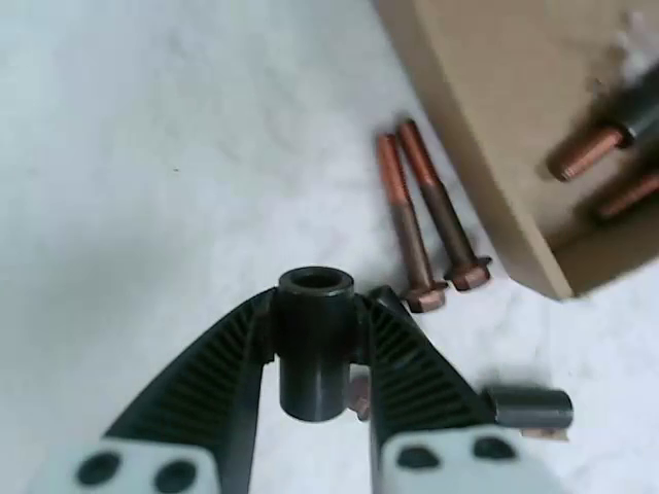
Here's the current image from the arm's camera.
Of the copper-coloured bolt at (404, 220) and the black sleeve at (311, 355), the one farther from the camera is the copper-coloured bolt.
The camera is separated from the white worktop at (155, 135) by 7 inches.
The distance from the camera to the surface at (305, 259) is 8 inches.
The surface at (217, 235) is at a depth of 8 inches.
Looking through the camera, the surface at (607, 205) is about 8 inches away.
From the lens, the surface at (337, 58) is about 7 inches away.
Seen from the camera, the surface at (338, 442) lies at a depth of 8 inches.
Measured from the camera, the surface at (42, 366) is 7 inches away.
